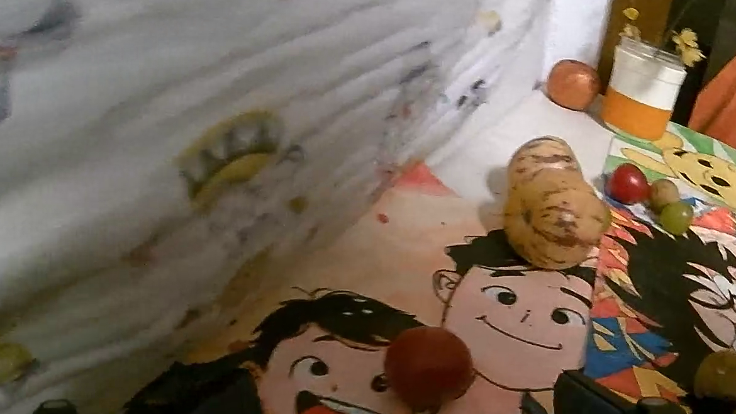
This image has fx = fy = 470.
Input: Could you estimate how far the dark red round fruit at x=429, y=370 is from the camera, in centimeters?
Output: Approx. 15.9 cm.
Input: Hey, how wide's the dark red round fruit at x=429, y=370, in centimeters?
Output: Approx. 3.1 cm.
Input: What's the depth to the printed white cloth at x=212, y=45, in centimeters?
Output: Approx. 9.5 cm.
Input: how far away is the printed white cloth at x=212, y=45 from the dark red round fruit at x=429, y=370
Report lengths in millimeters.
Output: Approx. 122 mm.
